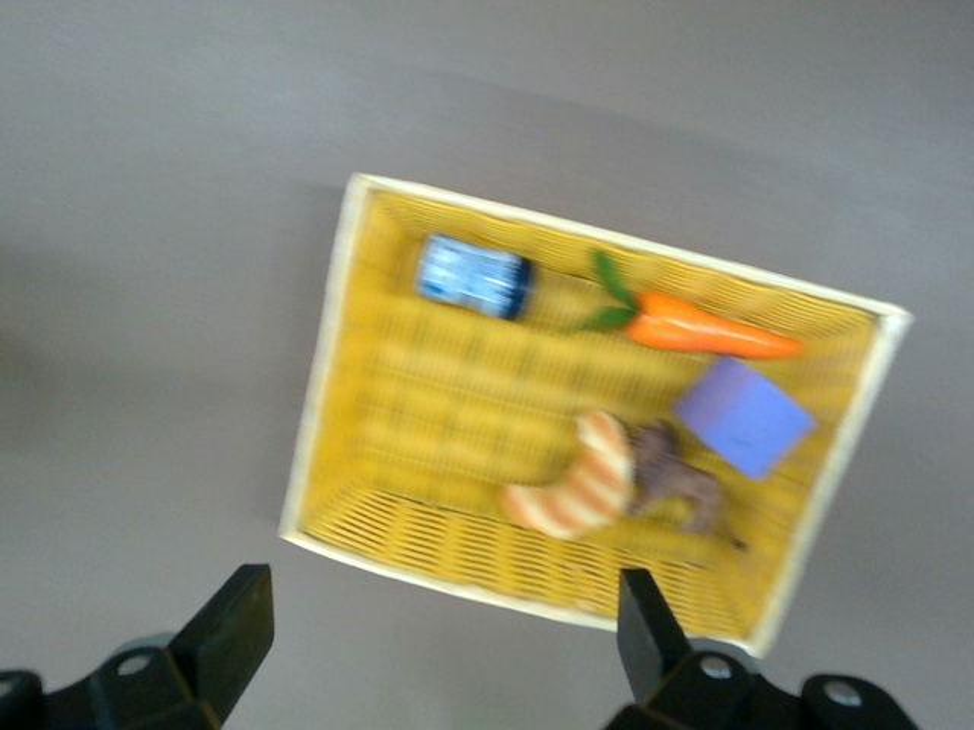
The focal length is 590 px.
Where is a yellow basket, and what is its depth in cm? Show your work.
Position in the image: (321, 396)
Endpoints: (537, 615), (633, 237)
Apparent span = √((633 − 537)² + (615 − 237)²) = 390 px
Physical span ≈ 28.5 cm
Depth = focal length × physical span ÷ apparent span = 590 × 28.5 ÷ 390 = 43.1 cm
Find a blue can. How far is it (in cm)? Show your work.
Position in the image: (475, 274)
Endpoints: (418, 262), (529, 292)
Apparent span = √((529 − 418)² + (292 − 262)²) = 115 px
Physical span ≈ 7.9 cm
Depth = focal length × physical span ÷ apparent span = 590 × 7.9 ÷ 115 = 40.5 cm
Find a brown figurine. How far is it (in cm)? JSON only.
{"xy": [677, 476], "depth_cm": 46.9}
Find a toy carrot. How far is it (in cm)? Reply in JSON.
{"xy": [693, 323], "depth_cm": 43.8}
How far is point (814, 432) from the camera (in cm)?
45.3
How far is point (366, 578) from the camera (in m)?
0.524
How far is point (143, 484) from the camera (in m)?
0.504
